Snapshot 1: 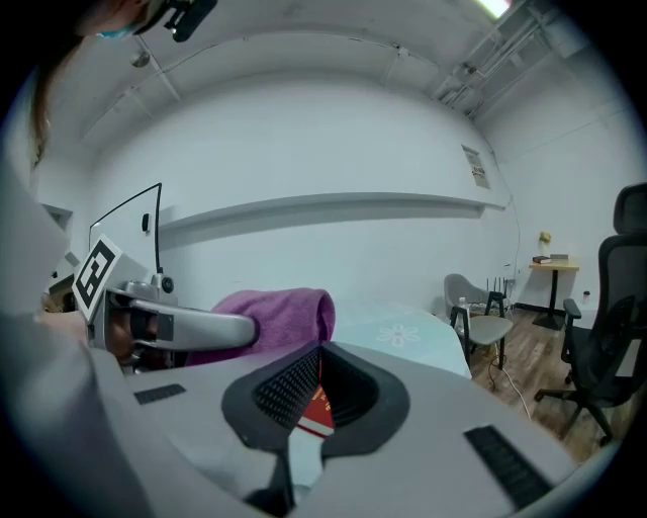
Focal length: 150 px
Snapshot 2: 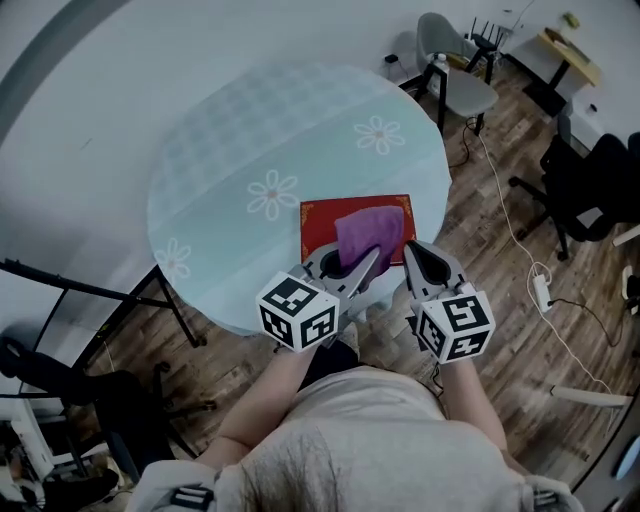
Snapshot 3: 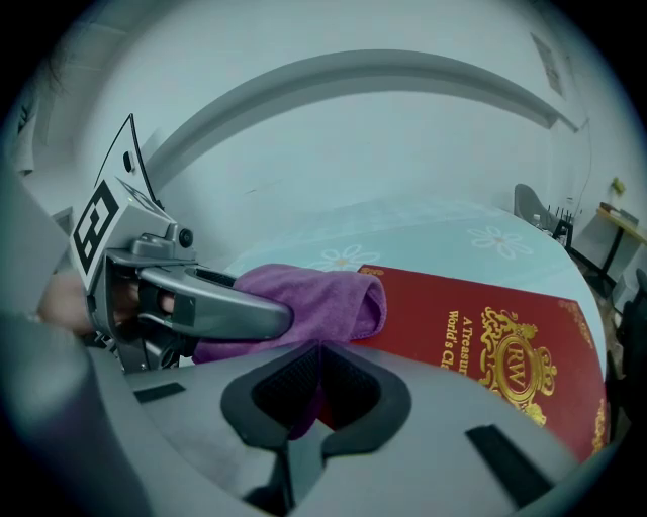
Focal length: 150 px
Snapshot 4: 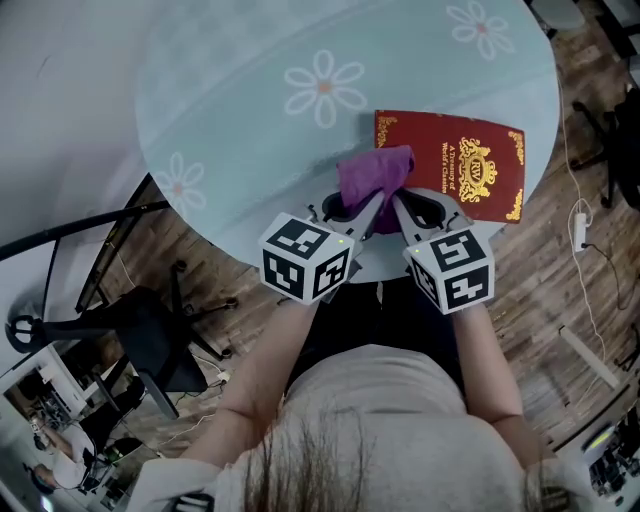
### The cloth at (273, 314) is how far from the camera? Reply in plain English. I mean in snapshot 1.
Relative to the camera, the cloth at (273, 314) sits at a depth of 12.2 centimeters.

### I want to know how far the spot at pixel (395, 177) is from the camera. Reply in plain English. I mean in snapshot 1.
The estimated depth of the spot at pixel (395, 177) from the camera is 98.5 centimeters.

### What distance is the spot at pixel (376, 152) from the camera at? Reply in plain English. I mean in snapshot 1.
From where the picture was taken, the spot at pixel (376, 152) is about 97.0 centimeters away.

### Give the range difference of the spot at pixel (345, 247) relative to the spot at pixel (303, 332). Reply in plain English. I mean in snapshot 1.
The extra depth of the spot at pixel (345, 247) over the spot at pixel (303, 332) is 95.5 centimeters.

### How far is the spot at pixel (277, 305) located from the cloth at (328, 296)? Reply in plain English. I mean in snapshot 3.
The spot at pixel (277, 305) and the cloth at (328, 296) sit about 3.8 centimeters from each other.

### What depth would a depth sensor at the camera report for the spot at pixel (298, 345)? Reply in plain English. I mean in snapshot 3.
From where the picture was taken, the spot at pixel (298, 345) is about 9.7 centimeters away.

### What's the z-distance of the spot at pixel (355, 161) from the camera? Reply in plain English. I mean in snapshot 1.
The camera sees the spot at pixel (355, 161) at a depth of 94.2 centimeters.

